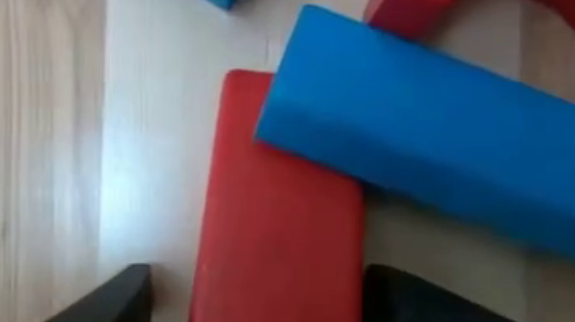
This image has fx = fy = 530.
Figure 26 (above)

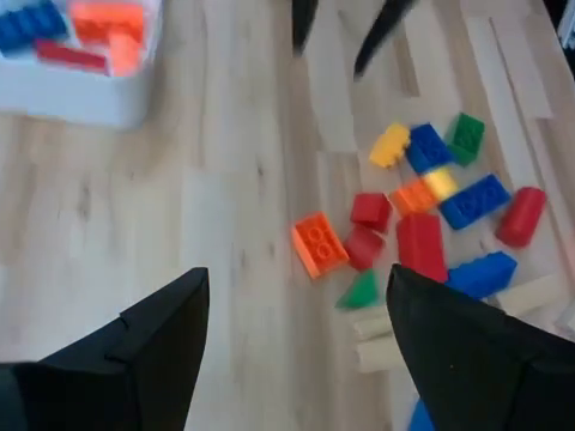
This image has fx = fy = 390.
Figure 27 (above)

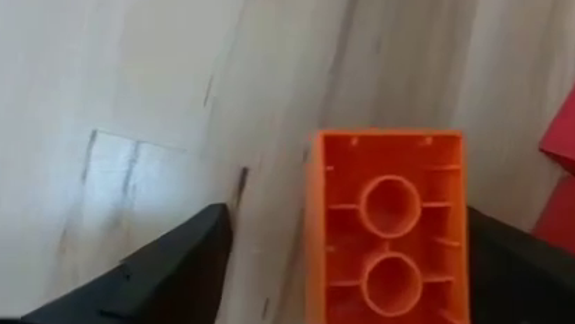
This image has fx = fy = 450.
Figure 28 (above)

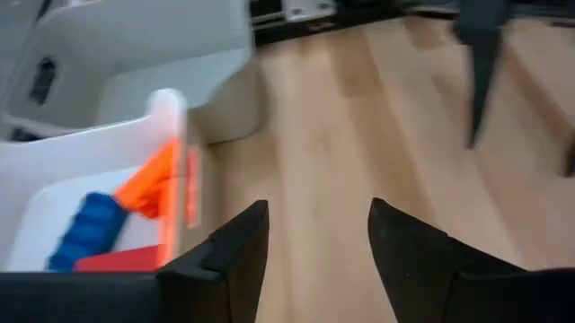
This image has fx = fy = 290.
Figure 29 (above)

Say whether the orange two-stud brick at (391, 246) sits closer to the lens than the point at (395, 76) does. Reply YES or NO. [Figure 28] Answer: YES.
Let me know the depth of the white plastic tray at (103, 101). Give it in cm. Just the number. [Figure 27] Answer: 30.5
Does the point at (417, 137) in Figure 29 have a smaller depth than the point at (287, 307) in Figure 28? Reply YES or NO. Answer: NO.
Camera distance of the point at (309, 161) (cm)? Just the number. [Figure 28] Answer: 10.4
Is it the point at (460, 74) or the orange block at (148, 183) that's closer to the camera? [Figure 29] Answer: orange block at (148, 183)
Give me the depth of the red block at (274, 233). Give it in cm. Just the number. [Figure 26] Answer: 8.5
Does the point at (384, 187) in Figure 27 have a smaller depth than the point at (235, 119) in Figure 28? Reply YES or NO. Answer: NO.
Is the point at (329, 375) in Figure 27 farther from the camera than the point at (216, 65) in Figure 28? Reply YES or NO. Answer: YES.
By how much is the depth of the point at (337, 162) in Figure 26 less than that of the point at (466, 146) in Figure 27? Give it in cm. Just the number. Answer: 32.5
